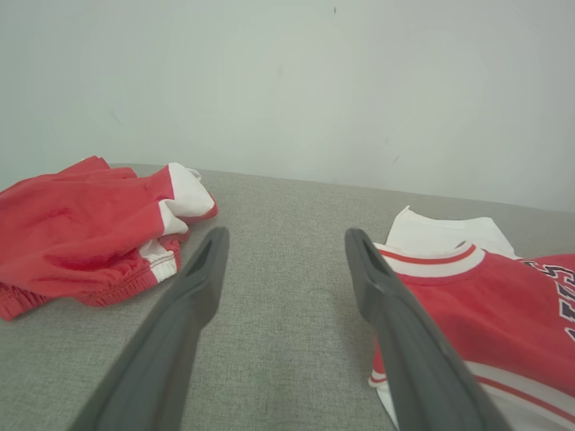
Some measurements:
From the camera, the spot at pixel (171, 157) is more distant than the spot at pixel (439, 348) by 54.0 cm.
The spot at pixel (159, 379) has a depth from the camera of 5.9 cm.
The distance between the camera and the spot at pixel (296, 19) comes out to 50.4 cm.
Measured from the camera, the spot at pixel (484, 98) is 57.3 cm away.
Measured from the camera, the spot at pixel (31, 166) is 60.1 cm away.
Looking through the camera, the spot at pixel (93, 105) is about 55.1 cm away.
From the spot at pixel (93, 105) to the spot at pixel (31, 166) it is 21.6 cm.
